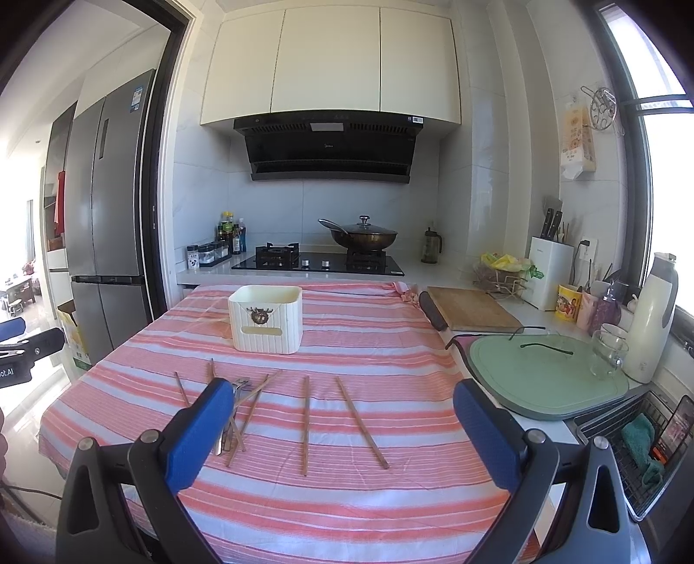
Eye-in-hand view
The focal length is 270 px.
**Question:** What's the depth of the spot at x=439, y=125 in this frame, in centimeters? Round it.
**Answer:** ~104 centimeters.

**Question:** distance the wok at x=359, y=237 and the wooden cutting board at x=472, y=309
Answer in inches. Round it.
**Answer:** ~24 inches.

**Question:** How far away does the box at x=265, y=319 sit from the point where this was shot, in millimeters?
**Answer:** ~570 millimeters.

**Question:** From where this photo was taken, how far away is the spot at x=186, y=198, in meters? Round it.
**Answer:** ~1.04 meters.

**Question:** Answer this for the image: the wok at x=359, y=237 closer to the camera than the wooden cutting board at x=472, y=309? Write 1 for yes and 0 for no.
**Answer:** 0

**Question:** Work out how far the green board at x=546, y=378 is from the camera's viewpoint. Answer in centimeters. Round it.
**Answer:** ~38 centimeters.

